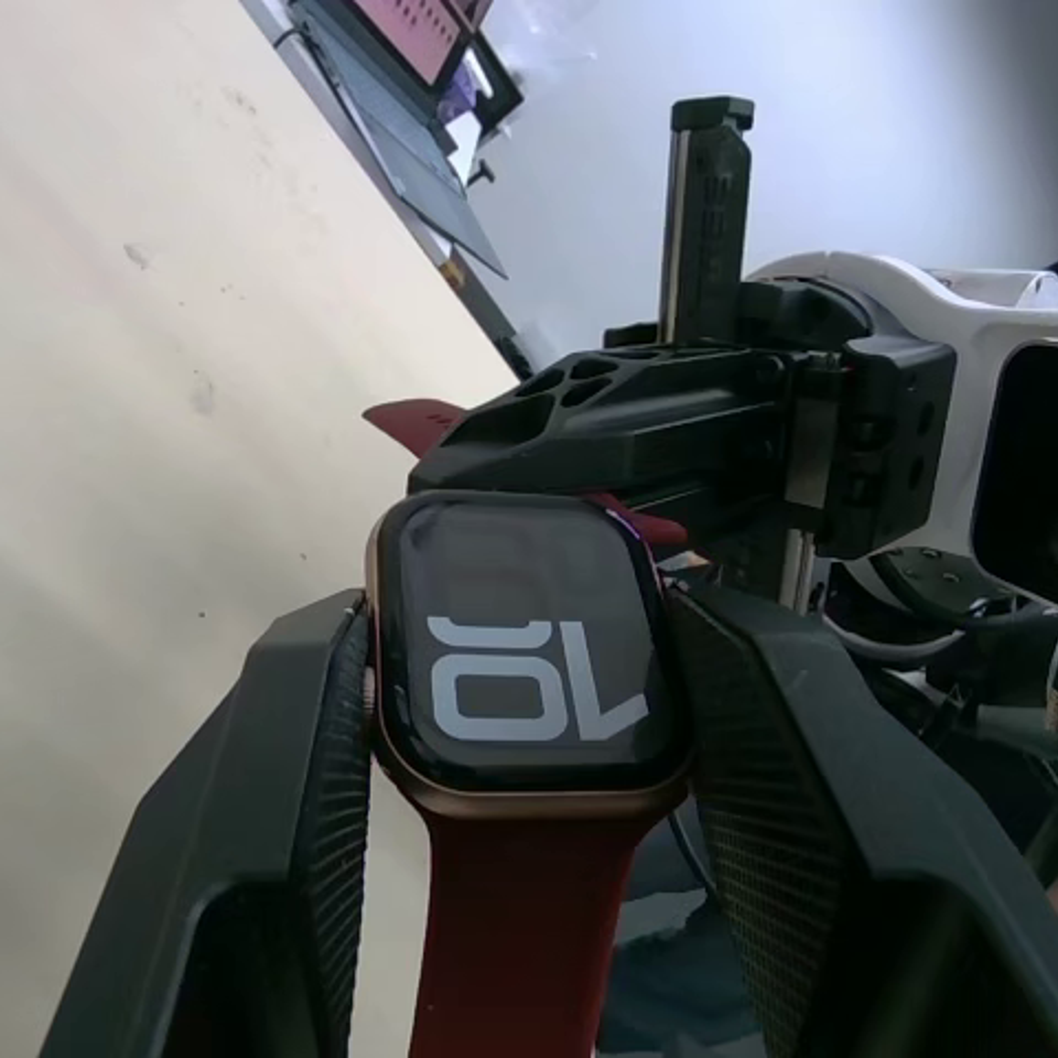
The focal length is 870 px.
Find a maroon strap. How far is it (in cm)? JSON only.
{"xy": [525, 893], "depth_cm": 9.0}
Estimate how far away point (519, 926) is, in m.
0.09
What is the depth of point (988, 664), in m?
0.30
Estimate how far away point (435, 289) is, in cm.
60.9
